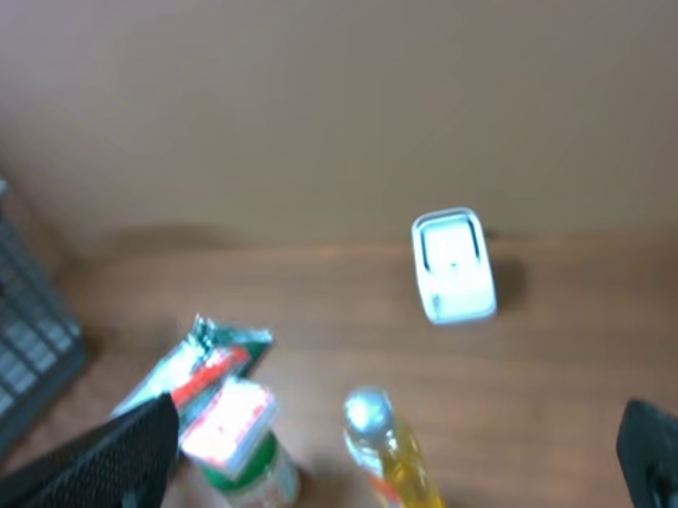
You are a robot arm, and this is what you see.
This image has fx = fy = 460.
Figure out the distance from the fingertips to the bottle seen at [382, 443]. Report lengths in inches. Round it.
9 in
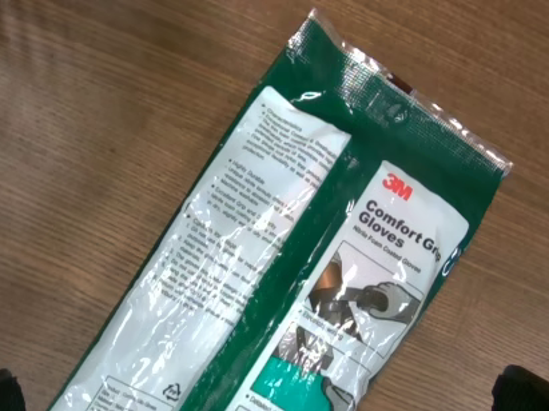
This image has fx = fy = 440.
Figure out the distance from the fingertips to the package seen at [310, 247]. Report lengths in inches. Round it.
5 in
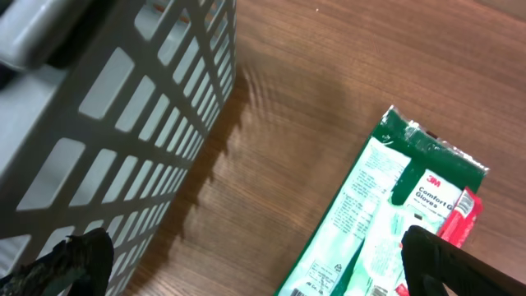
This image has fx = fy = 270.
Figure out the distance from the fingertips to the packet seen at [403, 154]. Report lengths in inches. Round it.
11 in
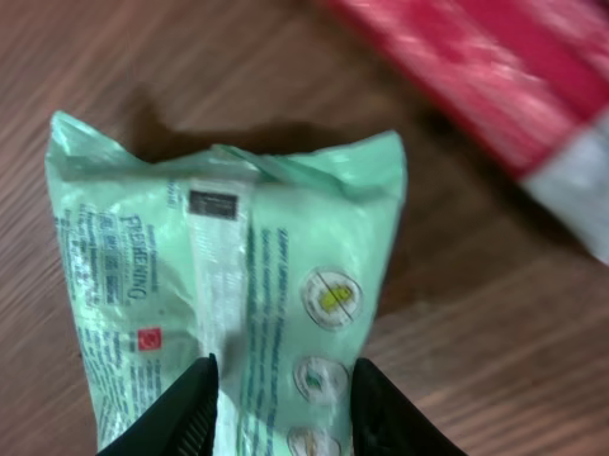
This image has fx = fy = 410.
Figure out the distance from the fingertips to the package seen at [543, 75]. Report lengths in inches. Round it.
3 in
